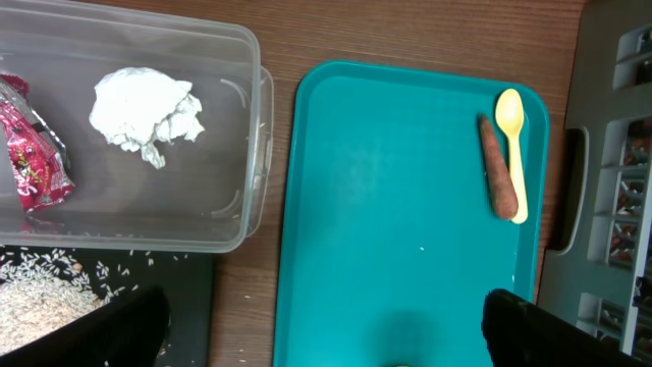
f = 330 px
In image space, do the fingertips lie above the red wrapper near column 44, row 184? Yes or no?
No.
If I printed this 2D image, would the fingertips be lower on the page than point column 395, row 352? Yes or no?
No.
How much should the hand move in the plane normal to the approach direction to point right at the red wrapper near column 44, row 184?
The in-plane displacement from the gripper axis to the red wrapper near column 44, row 184 amounts to 268 mm left and 64 mm down.
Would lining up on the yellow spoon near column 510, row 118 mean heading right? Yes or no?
yes
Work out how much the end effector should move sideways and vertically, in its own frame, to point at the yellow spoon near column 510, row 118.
The alignment correction needed for the yellow spoon near column 510, row 118 in the gripper frame is 217 mm right and 30 mm down.
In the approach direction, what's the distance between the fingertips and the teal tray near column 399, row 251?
The axial distance from the jaws to the teal tray near column 399, row 251 is 243 mm.
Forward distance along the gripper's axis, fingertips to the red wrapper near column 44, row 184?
Counting only the direction the gripper points, the red wrapper near column 44, row 184 is ahead of the jaw tips by 207 mm.
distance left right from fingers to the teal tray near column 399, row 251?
The left/right displacement of the teal tray near column 399, row 251 relative to the tool tip is 85 mm right.
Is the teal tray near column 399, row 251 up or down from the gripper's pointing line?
In the tool frame, pointing straight at the teal tray near column 399, row 251 requires the gripper to move down.
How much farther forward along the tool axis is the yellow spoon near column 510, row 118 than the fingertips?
The forward offset of the yellow spoon near column 510, row 118 from the gripper's fingertips along the gripper's pointing direction is 313 mm.
